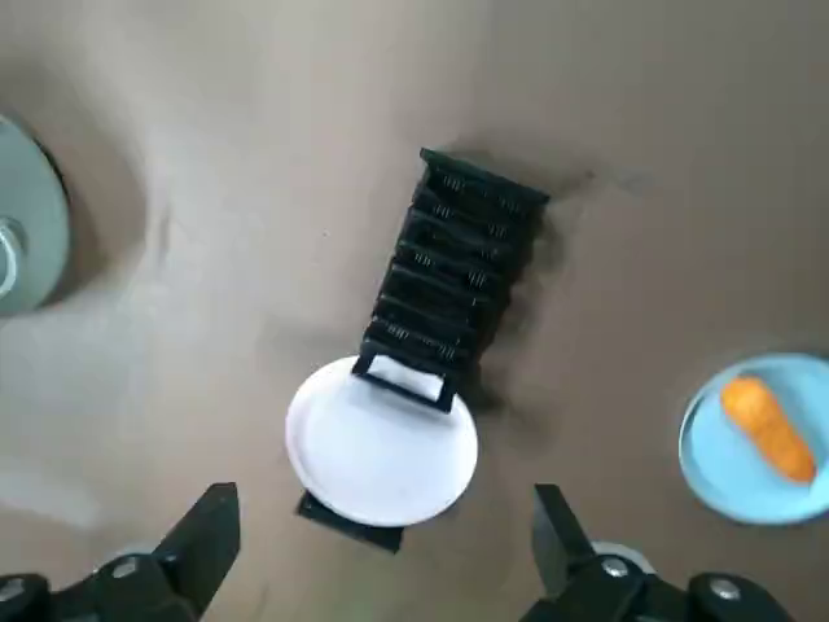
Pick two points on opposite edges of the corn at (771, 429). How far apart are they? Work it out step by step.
Physical size ~ 4.0 cm
Edges: (754, 443), (787, 417)
Size in pixels = sqrt((787 - 754)**2 + (443 - 417)**2) = 42 px
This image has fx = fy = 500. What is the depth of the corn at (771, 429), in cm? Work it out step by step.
Depth = focal length * physical size / size in pixels = 500 * 4.0 / 42 = 47.6 cm
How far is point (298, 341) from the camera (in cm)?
57.3
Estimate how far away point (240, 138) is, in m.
0.529
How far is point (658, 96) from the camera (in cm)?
46.7
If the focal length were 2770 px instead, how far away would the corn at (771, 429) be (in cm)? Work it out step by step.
Depth = focal length * physical size / size in pixels = 2770 * 4.0 / 42 = 263.8 cm
